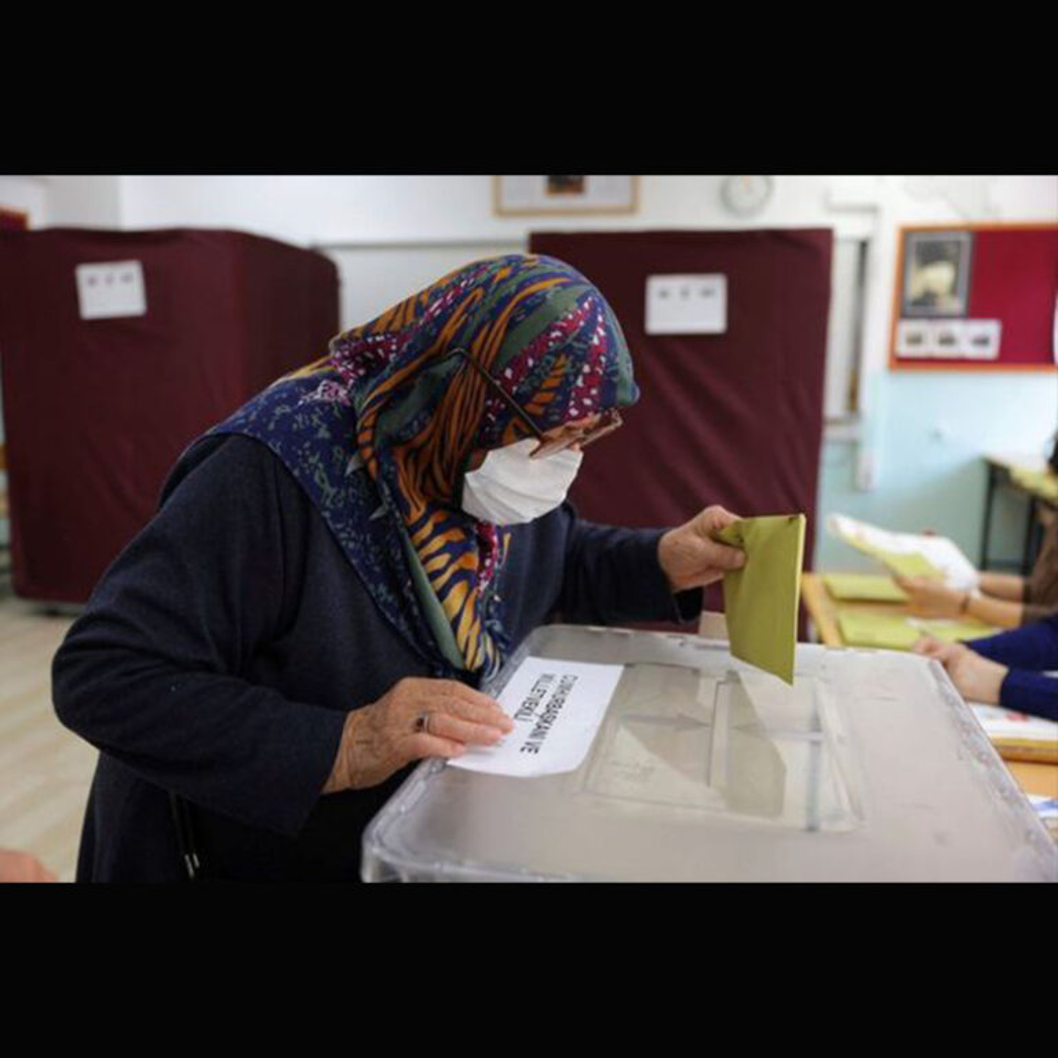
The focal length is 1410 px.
1. Please report the distance between the lens and the white face mask. Use centimetres.
roughly 127.6 centimeters
2. Quick check: how far is the white face mask at (518, 484) from the paper on table at (547, 718) in centimetres?
roughly 24.3 centimeters
3. What's the straight distance from the eyeglasses at (548, 441) over to the yellow envelope at (765, 590) in centimetres?
roughly 23.0 centimeters
4. Say how much deeper the eyeglasses at (548, 441) sits than the spot at pixel (532, 847). Use centimetres.
roughly 31.4 centimeters
5. Measure how far the spot at pixel (952, 869) and the spot at pixel (365, 759) are from each other. Use centimetres.
roughly 43.6 centimeters
6. What distance separates the yellow envelope at (765, 590) from the camera in centimetres?
roughly 122.4 centimeters
7. Can you estimate how far the spot at pixel (532, 847) is from the spot at pixel (544, 371) in centimetres?
roughly 43.1 centimeters
